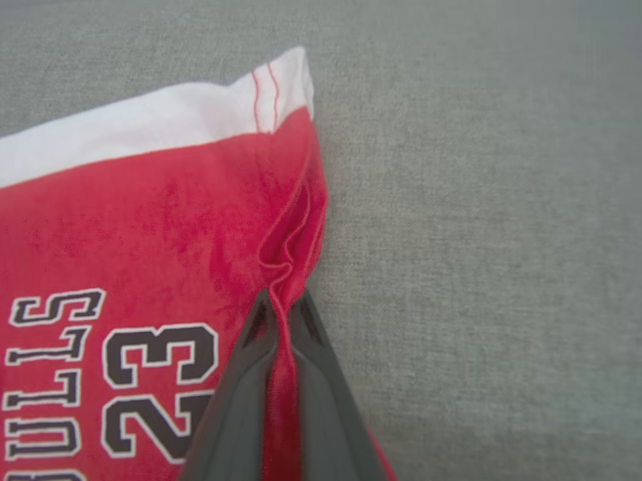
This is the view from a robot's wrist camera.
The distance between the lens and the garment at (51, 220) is 8.8 centimetres.
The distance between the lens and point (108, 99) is 11.1 centimetres.
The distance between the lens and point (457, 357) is 9.0 centimetres.
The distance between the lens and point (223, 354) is 8.3 centimetres.
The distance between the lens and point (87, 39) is 12.3 centimetres.
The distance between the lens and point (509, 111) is 11.3 centimetres.
